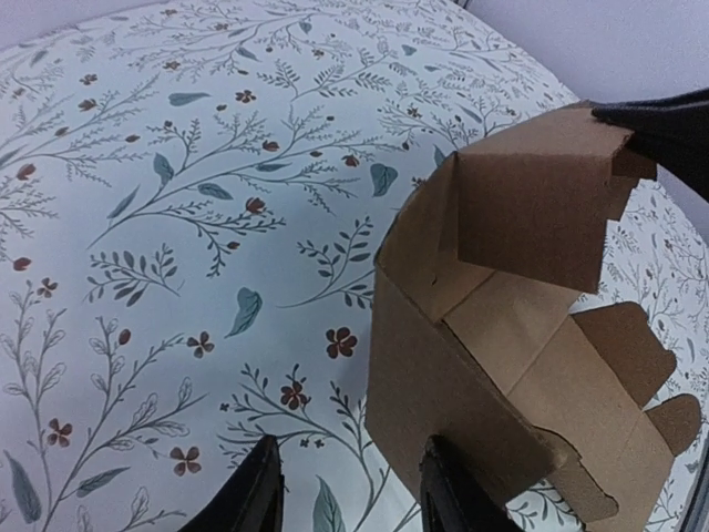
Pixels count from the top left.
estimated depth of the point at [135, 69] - 25.6 centimeters
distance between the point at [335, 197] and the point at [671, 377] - 31.8 centimeters
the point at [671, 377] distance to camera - 23.3 centimeters
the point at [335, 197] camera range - 23.3 centimeters
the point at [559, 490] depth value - 16.5 centimeters
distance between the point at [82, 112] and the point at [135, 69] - 6.6 centimeters
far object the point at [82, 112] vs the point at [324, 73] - the point at [324, 73]
